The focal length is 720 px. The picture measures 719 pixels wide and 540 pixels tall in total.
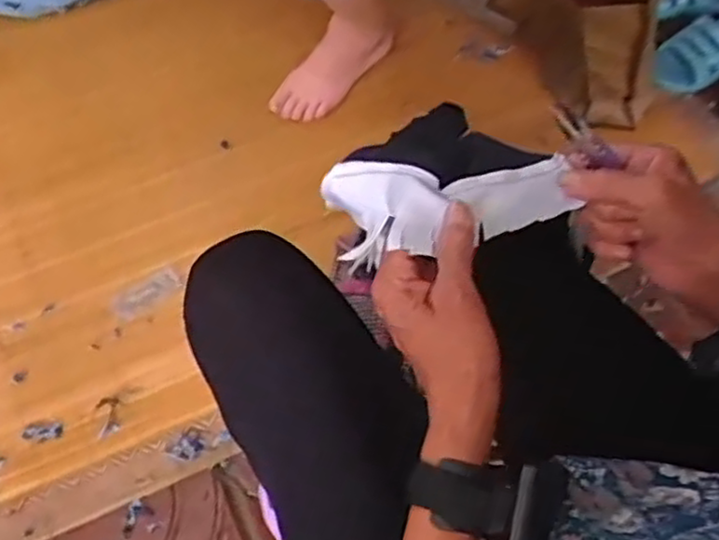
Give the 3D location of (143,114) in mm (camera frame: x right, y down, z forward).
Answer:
(-310, -224, 1041)

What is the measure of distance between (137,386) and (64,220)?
0.841 ft

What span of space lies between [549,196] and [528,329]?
307 mm

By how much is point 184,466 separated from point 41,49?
2.029ft

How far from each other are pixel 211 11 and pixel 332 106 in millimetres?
220

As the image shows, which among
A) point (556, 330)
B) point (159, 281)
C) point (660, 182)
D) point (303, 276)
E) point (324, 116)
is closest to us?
point (660, 182)

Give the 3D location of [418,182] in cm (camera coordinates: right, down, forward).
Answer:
(3.7, -5.4, 45.1)

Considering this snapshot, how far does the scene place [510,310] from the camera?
74.2 centimetres

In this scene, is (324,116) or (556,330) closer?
(556,330)

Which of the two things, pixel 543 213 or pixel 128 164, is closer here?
pixel 543 213

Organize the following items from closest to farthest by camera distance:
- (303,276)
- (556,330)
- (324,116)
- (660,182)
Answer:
(660,182) < (303,276) < (556,330) < (324,116)

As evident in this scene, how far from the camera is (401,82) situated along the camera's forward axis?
43.17 inches

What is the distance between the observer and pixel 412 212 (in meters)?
0.43

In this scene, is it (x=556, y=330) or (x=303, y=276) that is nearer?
(x=303, y=276)

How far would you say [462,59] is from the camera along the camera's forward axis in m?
1.12

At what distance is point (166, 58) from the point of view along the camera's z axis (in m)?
1.04

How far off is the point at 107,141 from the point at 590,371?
71.0 cm

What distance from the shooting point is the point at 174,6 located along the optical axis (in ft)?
3.42

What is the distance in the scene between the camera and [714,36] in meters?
1.08

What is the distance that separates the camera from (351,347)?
0.58 m

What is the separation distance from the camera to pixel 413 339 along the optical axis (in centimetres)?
41.2

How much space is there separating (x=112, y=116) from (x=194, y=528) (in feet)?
1.89

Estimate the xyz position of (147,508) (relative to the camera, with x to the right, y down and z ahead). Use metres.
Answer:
(-0.241, 0.271, 0.823)
